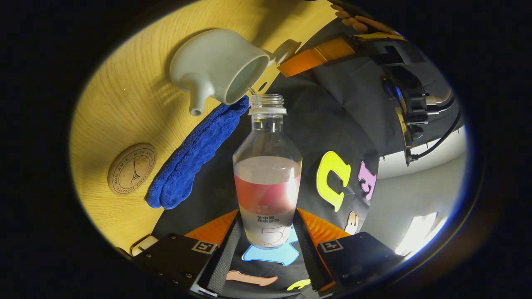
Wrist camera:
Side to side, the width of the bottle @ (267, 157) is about 5 centimeters.
